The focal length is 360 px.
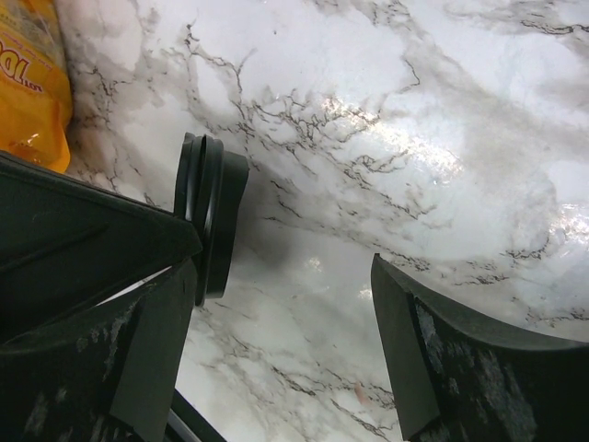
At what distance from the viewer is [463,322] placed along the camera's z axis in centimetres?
8.3

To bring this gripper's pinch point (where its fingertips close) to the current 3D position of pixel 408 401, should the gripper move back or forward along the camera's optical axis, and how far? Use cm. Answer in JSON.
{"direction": "back", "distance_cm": 4.5}

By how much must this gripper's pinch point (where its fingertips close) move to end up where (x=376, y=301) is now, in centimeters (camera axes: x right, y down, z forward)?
(3.8, 1.2, -0.6)

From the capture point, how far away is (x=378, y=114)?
19.4cm

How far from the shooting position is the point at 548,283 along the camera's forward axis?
0.17 m

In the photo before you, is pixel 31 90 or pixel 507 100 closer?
pixel 507 100

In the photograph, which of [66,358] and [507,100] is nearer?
[66,358]

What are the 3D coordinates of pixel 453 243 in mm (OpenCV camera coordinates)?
(79, 10, 182)

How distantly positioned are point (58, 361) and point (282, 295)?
6.33 inches

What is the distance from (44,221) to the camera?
119 millimetres

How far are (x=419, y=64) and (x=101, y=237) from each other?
16.9cm

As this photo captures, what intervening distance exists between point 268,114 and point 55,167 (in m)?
0.16

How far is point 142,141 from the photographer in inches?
10.29

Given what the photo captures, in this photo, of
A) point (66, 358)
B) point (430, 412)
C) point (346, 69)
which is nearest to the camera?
point (66, 358)

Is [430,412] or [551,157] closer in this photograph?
[430,412]

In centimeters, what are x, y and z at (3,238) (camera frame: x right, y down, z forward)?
(-9.3, 0.5, 11.3)

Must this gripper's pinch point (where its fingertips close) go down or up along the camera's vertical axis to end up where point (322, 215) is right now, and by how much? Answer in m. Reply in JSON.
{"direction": "up", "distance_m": 0.024}

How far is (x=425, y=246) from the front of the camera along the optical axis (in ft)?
0.61

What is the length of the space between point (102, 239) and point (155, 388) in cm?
5.5

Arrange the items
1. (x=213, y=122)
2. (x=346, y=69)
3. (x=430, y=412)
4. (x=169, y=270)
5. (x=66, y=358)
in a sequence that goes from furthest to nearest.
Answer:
(x=213, y=122)
(x=346, y=69)
(x=169, y=270)
(x=430, y=412)
(x=66, y=358)

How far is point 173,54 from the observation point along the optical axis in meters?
0.25

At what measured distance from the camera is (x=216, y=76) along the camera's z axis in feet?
0.77

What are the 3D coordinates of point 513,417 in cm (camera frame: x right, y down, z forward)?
(3.5, 3.2, 5.8)

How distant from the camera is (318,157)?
20.8 cm

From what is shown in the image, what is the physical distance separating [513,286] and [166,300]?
156 mm

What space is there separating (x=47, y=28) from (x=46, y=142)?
0.10 metres

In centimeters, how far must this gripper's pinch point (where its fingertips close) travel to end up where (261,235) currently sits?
7.8
